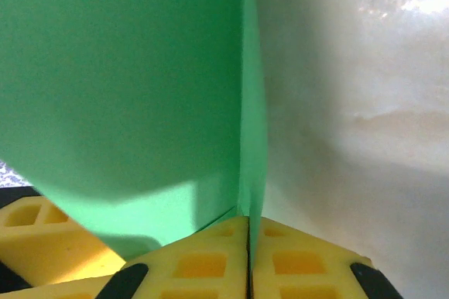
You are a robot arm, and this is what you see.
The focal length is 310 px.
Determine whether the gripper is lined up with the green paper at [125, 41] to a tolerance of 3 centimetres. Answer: No
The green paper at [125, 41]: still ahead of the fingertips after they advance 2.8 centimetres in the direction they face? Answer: No
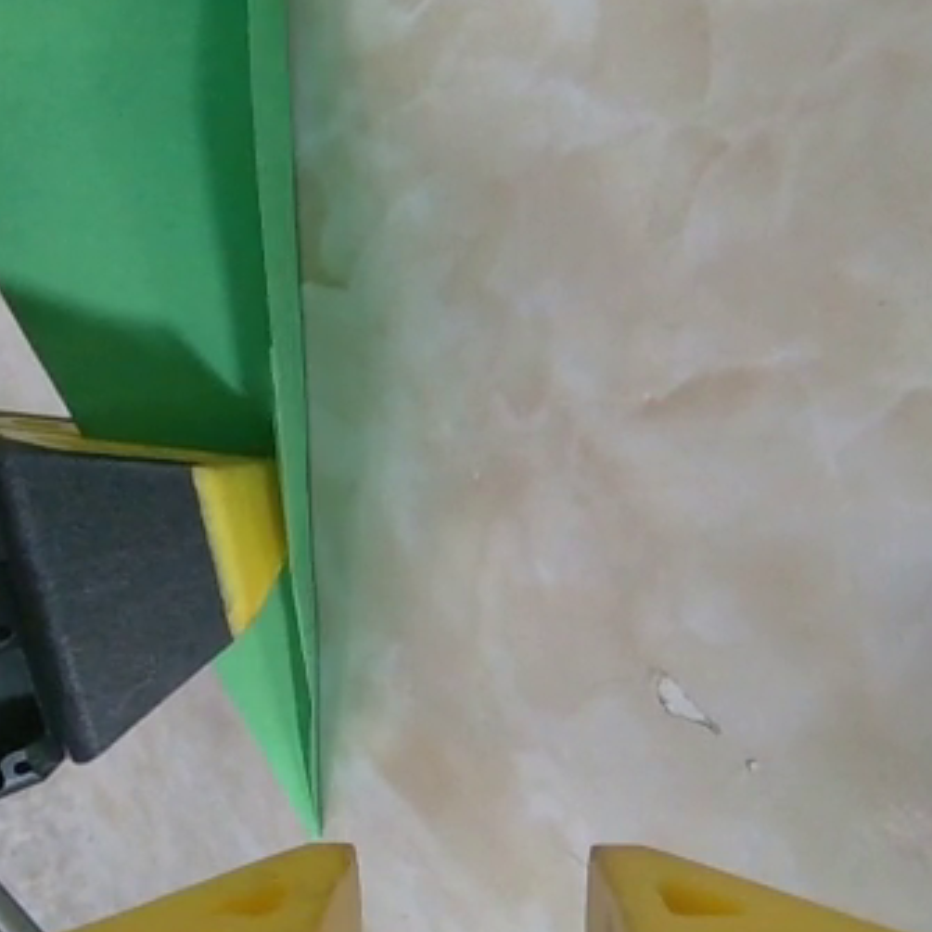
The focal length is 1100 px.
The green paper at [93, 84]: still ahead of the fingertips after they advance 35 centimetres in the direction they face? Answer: No
